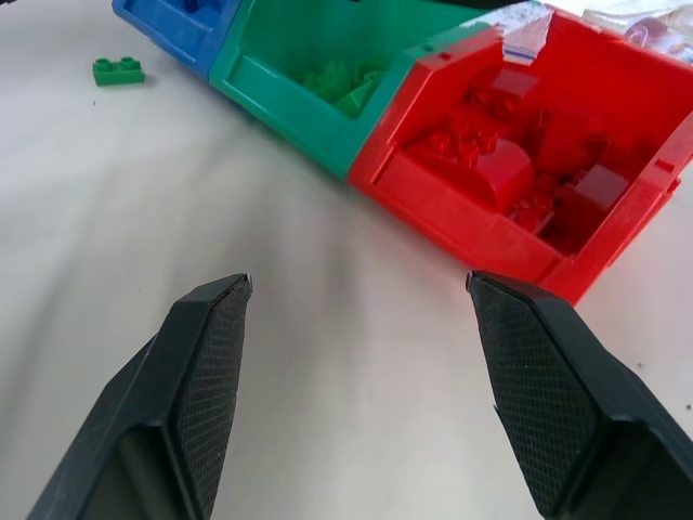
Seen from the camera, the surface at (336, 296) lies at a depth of 20.7 centimetres.
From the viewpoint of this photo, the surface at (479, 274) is 9.9 centimetres away.
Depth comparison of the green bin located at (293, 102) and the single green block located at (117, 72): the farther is the single green block.
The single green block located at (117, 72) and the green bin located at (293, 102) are 14.7 centimetres apart.
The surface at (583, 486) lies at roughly 6.2 centimetres from the camera.
